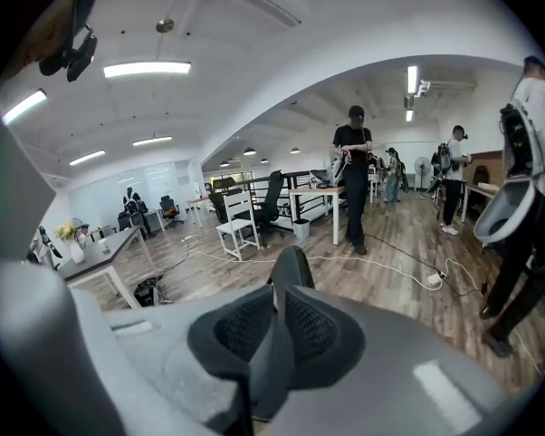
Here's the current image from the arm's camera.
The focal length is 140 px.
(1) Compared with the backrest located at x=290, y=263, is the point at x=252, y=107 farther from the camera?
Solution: Yep
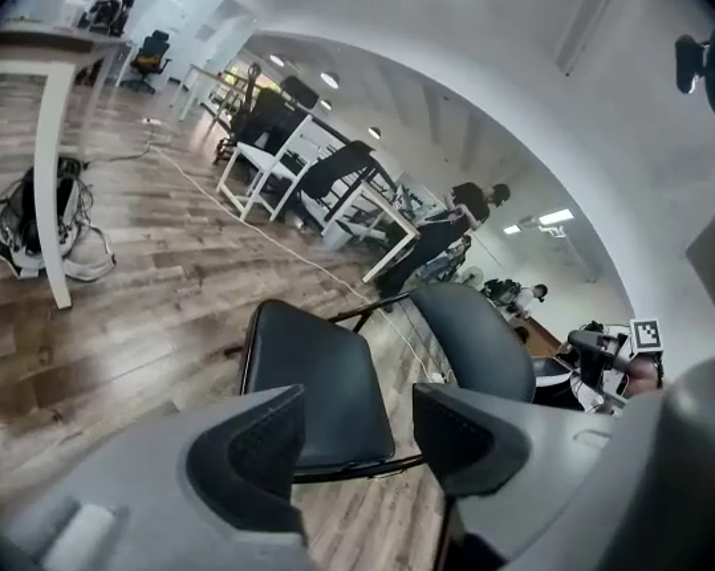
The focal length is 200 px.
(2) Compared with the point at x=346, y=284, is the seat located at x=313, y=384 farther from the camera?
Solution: Nope
